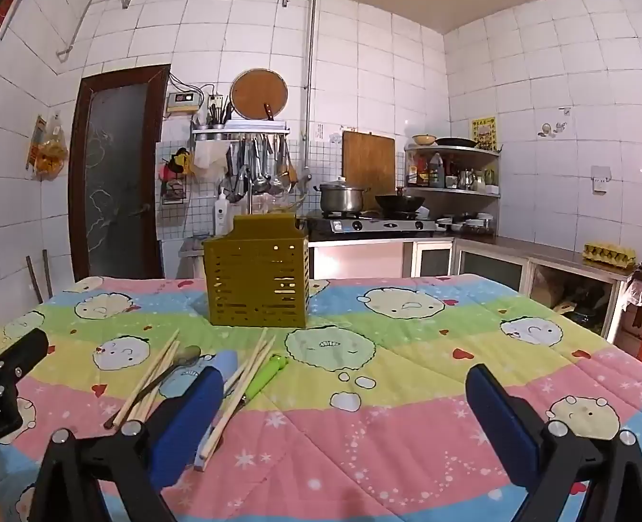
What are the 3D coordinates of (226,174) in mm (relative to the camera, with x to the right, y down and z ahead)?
(-555, -507, 1611)

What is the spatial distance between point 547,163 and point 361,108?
4.521ft

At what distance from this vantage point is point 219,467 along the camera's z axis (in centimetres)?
16.7

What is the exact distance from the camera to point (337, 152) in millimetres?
1923

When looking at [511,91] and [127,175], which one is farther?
[511,91]

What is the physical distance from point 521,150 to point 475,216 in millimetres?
650

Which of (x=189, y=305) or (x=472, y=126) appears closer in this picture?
(x=189, y=305)

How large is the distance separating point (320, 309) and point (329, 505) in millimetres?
358

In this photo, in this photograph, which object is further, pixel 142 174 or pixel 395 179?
pixel 395 179

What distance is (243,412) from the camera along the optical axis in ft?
0.771

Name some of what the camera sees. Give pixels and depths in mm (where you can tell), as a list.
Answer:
- blue spoon (222, 363)
- egg carton (609, 252)
- wok (399, 200): 1686 mm
- pot (342, 198): 1570 mm
- pastel cartoon quilt (389, 421): 219 mm
- green-handled utensil (265, 376): 291 mm

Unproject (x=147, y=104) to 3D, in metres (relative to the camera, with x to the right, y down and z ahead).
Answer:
(-1.086, -0.974, 1.398)

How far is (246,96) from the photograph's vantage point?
5.269 ft

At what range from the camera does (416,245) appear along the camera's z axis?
1595mm

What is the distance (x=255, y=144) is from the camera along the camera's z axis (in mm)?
1649

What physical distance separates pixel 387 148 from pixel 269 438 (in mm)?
2157

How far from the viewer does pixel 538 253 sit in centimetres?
122.3

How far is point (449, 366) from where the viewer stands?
29.2 cm
